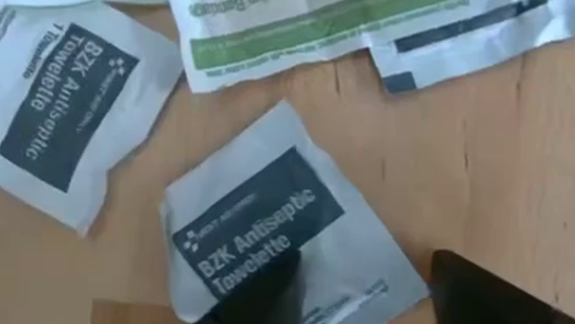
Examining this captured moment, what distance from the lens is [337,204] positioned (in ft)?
0.290

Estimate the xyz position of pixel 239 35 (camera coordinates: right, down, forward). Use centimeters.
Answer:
(-0.9, -2.4, 9.1)

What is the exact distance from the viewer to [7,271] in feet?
0.315

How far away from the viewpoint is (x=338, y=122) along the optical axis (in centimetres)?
9.1

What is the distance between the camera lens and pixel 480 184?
88 millimetres

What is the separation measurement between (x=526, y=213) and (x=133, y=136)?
0.254ft

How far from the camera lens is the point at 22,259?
3.77 inches

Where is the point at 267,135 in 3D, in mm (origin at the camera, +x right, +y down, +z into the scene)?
(-3, -5, 90)

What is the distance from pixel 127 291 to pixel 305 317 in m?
0.036

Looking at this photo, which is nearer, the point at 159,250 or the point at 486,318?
the point at 486,318

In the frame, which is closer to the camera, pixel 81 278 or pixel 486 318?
pixel 486 318

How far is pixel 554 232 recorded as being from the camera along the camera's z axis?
86 millimetres

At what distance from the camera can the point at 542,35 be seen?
8.6 centimetres

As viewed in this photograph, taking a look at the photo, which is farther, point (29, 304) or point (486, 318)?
point (29, 304)

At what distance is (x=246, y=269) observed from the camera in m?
0.089

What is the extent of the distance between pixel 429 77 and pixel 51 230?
8.0 centimetres

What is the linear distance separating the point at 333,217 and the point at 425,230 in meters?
0.018

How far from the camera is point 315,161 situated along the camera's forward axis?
89 millimetres

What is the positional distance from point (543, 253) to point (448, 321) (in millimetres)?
23

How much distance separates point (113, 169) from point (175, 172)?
12 mm

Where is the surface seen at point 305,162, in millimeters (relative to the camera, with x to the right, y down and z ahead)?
(4, 0, 89)
